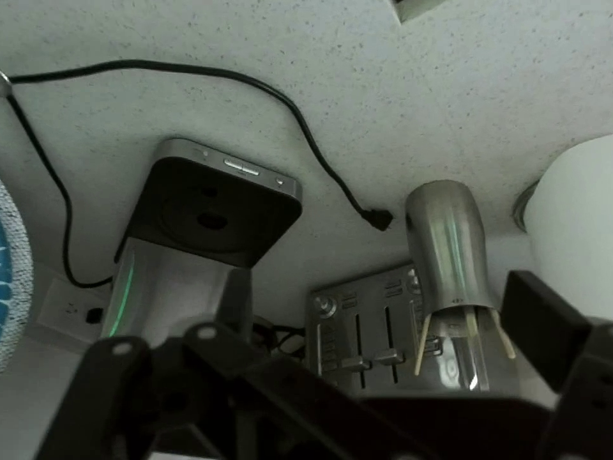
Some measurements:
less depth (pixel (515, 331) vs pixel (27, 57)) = Pixel (515, 331)
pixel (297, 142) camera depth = 496mm
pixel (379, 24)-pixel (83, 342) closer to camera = Pixel (379, 24)
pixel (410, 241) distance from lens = 561mm
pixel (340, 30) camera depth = 389mm
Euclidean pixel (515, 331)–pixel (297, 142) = 372mm
